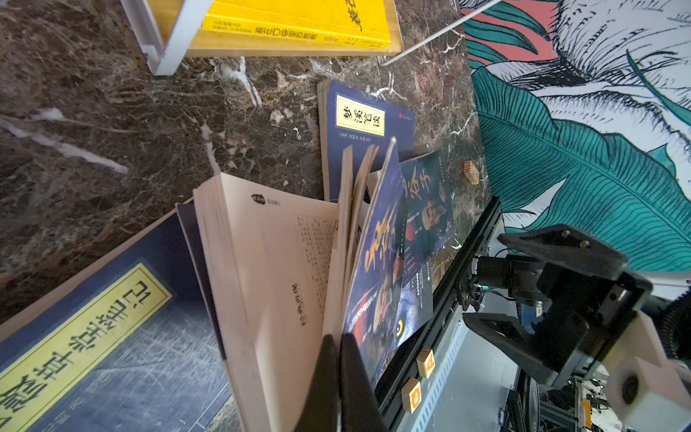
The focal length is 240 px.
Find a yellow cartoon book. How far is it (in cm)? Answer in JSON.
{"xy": [327, 21], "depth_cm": 21.4}
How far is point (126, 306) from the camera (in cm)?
14.2
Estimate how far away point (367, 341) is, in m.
0.117
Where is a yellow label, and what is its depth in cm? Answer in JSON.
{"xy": [51, 368], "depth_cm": 11.9}
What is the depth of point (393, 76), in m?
0.377
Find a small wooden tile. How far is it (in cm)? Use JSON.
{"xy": [411, 393], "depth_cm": 34.9}
